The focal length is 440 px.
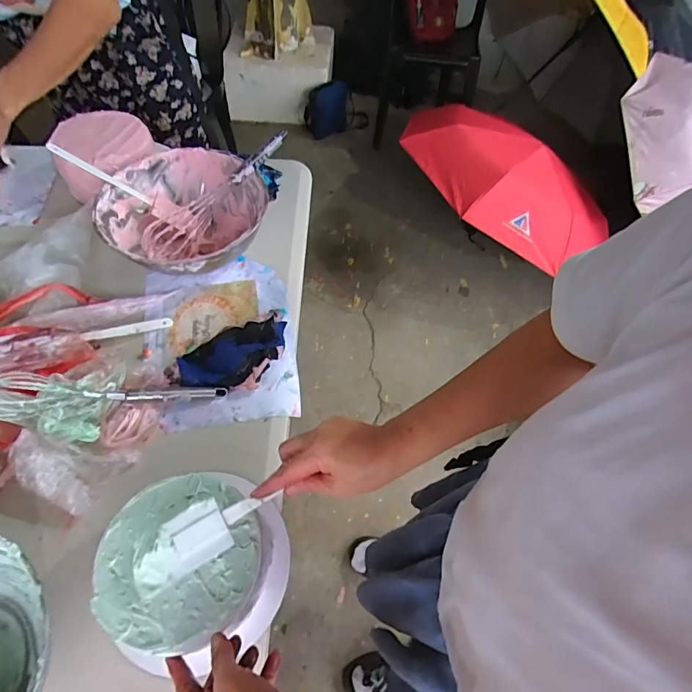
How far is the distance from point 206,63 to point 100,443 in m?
1.73

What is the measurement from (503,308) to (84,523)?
1.50 metres

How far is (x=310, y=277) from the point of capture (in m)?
1.67

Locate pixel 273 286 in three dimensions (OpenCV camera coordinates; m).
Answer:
(-0.113, -0.093, 0.685)

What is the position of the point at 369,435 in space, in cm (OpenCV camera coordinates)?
(2.1, 8.0, 39.2)

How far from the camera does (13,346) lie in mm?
562

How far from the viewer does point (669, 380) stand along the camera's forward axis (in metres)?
0.19

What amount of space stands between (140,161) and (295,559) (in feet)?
3.16

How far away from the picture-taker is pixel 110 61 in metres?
0.82

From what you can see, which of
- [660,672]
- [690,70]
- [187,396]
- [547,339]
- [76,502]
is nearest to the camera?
[660,672]

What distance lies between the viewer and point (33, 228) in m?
0.74

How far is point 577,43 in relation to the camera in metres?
1.76

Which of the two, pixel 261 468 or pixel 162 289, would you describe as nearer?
pixel 261 468

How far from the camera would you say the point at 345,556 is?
1147mm

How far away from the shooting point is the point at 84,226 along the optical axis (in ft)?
2.26

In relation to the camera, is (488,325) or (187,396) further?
(488,325)

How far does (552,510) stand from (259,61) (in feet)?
7.74

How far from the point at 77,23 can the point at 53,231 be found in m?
0.30

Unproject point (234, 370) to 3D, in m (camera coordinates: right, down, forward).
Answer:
(-0.146, 0.032, 0.577)

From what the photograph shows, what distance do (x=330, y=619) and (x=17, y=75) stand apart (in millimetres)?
1255

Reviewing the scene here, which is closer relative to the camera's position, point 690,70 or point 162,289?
point 162,289

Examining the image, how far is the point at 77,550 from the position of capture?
1.587 feet

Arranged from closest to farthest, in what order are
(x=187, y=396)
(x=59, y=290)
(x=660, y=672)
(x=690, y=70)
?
(x=660, y=672) → (x=187, y=396) → (x=59, y=290) → (x=690, y=70)
